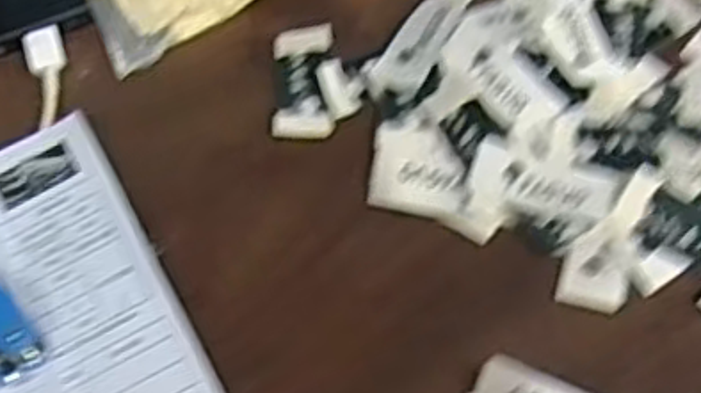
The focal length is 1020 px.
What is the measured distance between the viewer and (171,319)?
1.046ft

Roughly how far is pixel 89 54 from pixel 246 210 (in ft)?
0.31

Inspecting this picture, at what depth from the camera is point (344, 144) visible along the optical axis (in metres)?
0.37

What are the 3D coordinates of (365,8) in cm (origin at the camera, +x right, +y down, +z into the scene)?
(0.6, -7.1, 39.4)

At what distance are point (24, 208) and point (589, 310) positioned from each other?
0.617 feet

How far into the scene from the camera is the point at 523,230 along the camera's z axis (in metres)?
0.34

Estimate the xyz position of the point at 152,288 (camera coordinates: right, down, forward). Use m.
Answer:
(-0.064, 0.030, 0.325)

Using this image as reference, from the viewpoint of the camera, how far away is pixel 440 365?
32.2 centimetres

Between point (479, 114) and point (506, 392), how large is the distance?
10.1 cm

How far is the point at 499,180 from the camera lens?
0.34 metres

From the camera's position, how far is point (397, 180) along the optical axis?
350mm

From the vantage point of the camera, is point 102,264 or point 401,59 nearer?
point 102,264

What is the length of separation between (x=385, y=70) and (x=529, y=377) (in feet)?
0.42

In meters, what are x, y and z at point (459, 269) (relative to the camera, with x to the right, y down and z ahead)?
(0.036, 0.024, 0.337)

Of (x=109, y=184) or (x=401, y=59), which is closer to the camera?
(x=109, y=184)

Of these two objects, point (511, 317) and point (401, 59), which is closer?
point (511, 317)

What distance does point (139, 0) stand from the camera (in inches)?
15.45

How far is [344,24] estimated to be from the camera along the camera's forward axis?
392 mm

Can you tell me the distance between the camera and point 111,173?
0.34 meters

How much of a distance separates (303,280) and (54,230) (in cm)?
8.3

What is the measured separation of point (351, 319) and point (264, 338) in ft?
0.10
